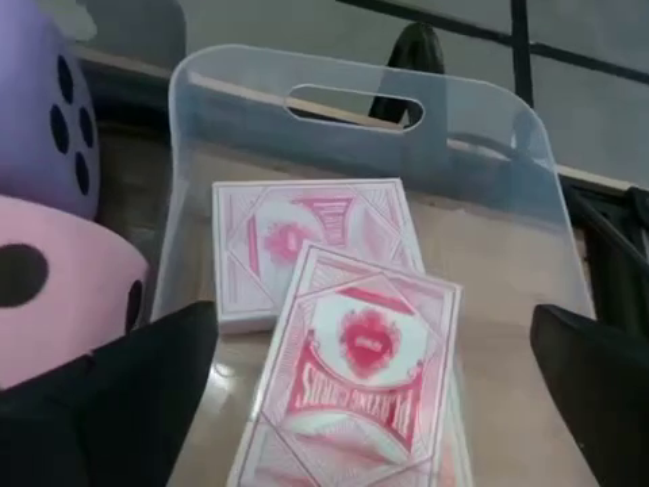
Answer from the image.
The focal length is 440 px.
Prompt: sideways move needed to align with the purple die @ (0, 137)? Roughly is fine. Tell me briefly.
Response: Probably 0.11 meters to the left.

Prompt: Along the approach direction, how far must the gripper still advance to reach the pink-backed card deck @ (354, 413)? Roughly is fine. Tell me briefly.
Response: 0.02 meters along the approach axis.

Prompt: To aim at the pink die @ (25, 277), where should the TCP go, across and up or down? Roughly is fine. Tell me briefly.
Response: Jog 0.09 meters to the left and 0.01 meters up.

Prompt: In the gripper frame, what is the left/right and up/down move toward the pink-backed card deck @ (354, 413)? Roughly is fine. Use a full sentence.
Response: The move is 0.00 meters to the left and 0.05 meters down.

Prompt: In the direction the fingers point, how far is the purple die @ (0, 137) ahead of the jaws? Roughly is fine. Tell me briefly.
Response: Estimated 0.04 meters.

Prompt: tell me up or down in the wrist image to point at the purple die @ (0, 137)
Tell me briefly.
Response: Up, as the camera sees it.

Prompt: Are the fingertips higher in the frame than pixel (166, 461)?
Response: Yes.

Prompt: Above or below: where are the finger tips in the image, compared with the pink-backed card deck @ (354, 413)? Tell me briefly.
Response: In the image, the finger tips are above the pink-backed card deck @ (354, 413).

